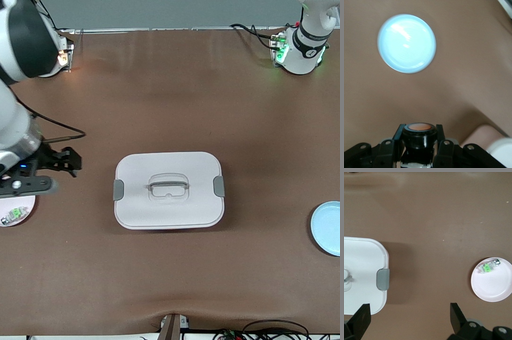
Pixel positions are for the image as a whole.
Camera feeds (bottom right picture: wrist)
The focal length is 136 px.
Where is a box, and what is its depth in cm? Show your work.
Pixel: (345, 273)
Endpoints: (348, 237), (348, 314)
Span in pixels = 314 - 237 = 77 px
True span ≈ 23.9 cm
Depth = focal length · true span / span in pixels = 136 · 23.9 / 77 = 42.2 cm
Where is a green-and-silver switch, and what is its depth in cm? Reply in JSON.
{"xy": [488, 266], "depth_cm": 52.6}
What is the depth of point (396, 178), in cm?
52.7
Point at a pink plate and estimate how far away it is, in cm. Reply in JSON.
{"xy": [493, 287], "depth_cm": 56.0}
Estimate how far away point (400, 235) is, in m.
0.546
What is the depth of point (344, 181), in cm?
52.9
